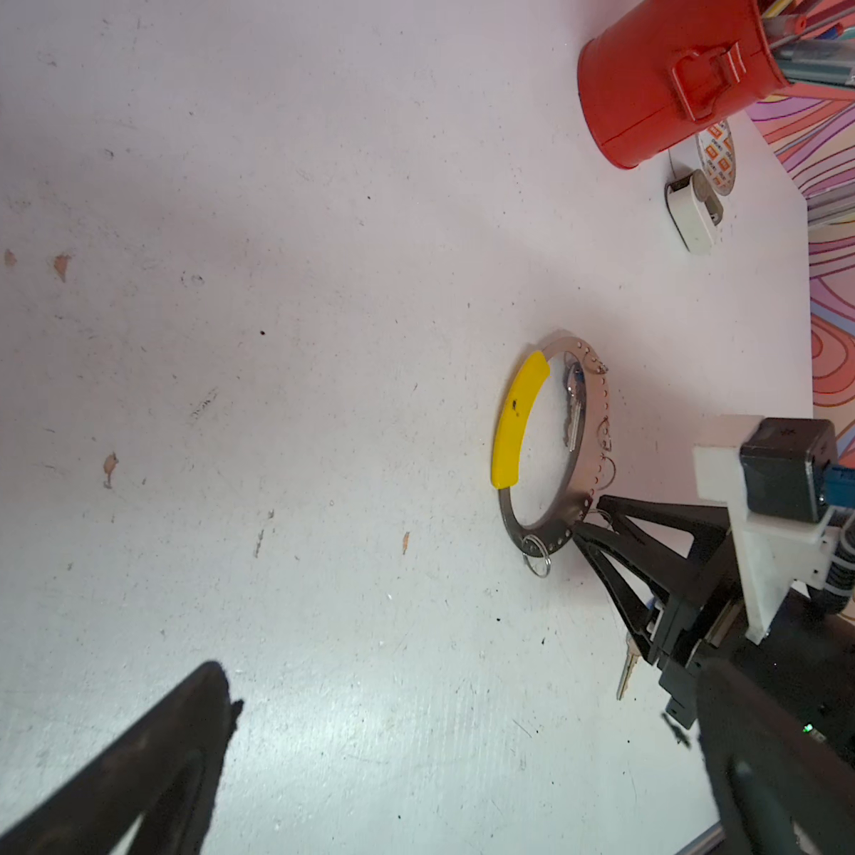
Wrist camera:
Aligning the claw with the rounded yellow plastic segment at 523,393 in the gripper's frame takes 39 millimeters right and 27 millimeters down.
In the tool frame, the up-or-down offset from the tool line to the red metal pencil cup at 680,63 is 140 millimeters up.
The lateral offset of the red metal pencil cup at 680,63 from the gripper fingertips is 141 millimeters right.
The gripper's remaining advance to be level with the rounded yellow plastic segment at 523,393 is 199 millimeters.
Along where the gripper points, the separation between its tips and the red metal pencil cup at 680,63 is 301 millimeters.
